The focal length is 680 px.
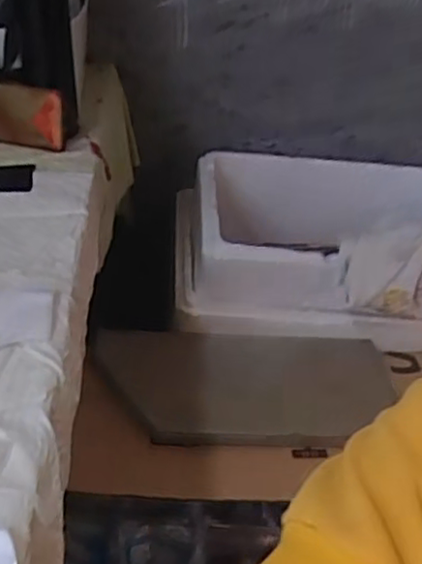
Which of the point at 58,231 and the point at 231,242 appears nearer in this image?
the point at 58,231

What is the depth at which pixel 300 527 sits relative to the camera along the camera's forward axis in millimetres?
344

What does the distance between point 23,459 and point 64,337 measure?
129mm

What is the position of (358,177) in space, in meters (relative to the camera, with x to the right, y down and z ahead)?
(0.227, -0.159, 1.096)

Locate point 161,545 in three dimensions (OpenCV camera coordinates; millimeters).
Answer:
(-56, 297, 744)

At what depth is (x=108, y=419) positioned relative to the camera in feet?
2.564

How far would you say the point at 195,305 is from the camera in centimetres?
92.9

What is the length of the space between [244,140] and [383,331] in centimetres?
35.7

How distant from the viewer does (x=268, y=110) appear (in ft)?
3.428

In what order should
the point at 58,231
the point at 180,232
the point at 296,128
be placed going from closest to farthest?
1. the point at 58,231
2. the point at 180,232
3. the point at 296,128

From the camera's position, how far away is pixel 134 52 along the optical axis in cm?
90.1

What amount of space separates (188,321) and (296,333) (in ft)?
0.493

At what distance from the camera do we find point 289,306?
93.9 cm

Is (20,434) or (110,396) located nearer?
(20,434)

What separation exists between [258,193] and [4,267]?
575 mm

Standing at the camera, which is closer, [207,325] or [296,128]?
[207,325]

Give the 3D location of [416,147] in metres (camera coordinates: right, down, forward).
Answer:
(0.315, -0.204, 1.099)

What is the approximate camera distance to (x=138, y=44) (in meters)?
0.883

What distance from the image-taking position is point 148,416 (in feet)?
2.660

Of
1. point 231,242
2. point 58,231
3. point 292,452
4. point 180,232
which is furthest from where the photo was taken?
point 180,232

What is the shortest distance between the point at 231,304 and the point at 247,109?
0.986 feet

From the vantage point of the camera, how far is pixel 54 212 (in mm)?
706

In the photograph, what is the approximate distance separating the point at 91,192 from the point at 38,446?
0.350 meters
